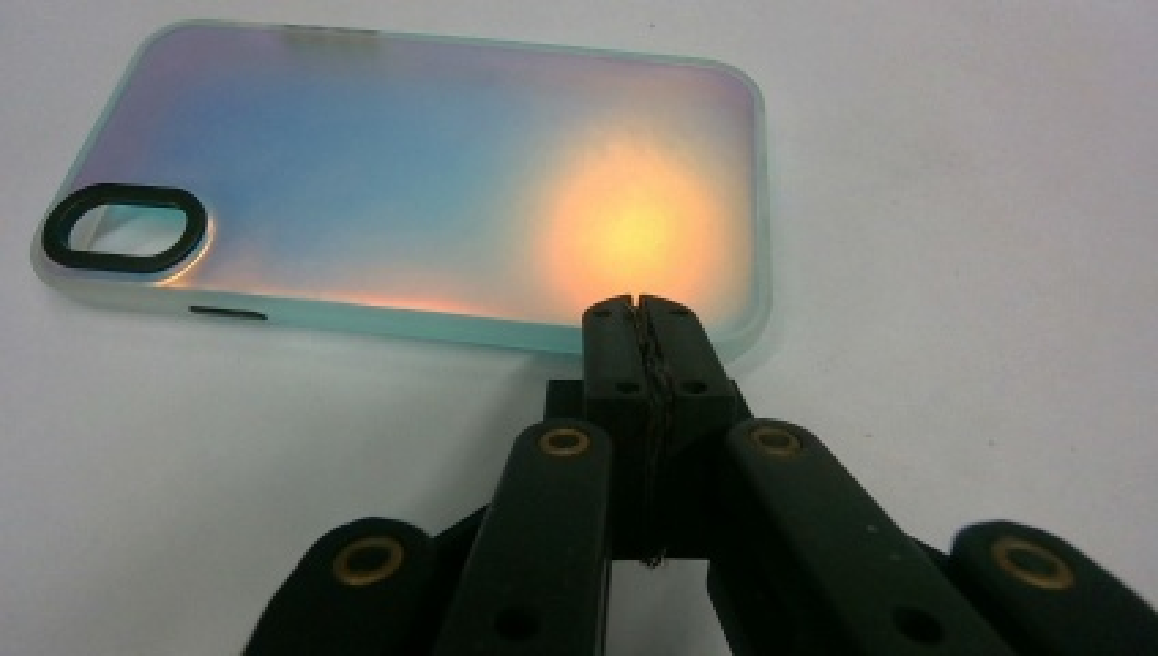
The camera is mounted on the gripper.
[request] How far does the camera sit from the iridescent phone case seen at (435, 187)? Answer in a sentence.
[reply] The camera sees the iridescent phone case seen at (435, 187) at a depth of 12.3 centimetres.
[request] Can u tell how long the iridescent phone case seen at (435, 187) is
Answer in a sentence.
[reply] The span of the iridescent phone case seen at (435, 187) along its longest direction is 14.5 centimetres.
